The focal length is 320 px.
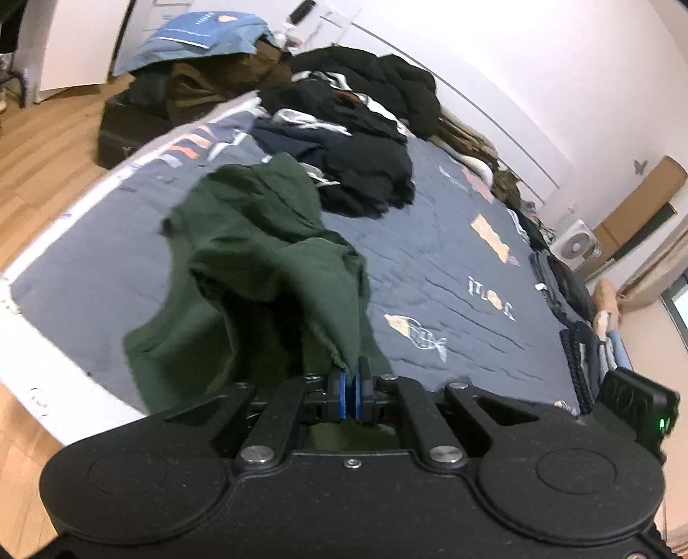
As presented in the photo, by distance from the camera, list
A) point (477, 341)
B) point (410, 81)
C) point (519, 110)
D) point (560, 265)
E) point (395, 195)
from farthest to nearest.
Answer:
point (519, 110), point (410, 81), point (560, 265), point (395, 195), point (477, 341)

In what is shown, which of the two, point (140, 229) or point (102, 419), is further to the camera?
point (140, 229)

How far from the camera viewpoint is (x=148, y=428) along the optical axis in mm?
65

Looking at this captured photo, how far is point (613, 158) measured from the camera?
64.32 inches

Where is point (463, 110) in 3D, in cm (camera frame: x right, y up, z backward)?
(66.8, 105.9, -166.2)

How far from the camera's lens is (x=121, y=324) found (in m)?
0.28

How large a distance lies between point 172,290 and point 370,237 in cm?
39.8

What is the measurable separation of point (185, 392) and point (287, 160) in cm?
38.8

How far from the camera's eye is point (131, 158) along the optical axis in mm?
444

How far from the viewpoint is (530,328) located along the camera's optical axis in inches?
33.33

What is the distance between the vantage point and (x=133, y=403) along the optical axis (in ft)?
0.83

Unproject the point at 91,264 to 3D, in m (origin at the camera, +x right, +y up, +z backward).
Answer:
(-0.307, 0.025, -0.287)

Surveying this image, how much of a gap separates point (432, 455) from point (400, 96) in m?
1.62

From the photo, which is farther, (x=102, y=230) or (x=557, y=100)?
(x=557, y=100)

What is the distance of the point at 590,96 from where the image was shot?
4.609 feet

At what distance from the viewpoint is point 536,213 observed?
2.04 m

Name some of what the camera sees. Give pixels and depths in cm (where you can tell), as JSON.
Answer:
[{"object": "green garment", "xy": [266, 258]}, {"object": "bed", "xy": [451, 275], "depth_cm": 73.6}]

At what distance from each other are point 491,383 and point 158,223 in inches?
25.04
